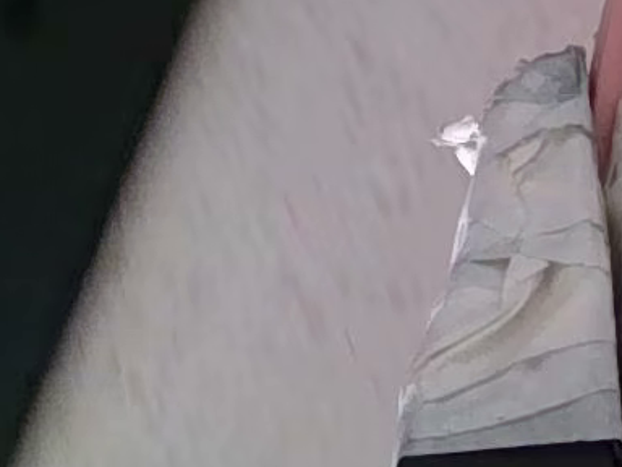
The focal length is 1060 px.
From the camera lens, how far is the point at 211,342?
25.2 cm

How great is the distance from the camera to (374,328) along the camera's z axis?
24.1cm

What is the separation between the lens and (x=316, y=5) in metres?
0.229

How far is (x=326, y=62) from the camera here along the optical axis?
0.760 feet

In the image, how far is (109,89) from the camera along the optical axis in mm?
243

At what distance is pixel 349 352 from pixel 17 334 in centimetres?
7.8

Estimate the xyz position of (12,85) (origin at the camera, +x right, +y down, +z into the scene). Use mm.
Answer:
(-67, -35, 248)

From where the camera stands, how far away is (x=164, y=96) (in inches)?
9.54

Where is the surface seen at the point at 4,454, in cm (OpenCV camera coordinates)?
(-7.1, 5.2, 26.8)

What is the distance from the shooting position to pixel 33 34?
0.245 meters

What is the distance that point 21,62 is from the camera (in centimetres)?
24.7

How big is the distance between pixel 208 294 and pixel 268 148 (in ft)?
0.123

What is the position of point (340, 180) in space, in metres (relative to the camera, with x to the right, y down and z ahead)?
(0.007, -0.012, 0.237)

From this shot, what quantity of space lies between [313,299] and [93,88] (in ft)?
0.226

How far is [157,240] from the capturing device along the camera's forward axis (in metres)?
0.250
